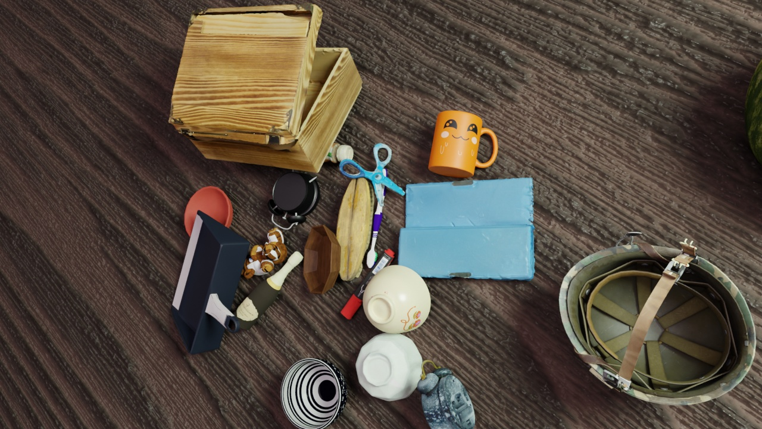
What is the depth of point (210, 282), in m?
1.016
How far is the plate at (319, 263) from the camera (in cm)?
100.1
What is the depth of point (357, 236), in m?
0.983
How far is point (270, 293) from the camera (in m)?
1.036
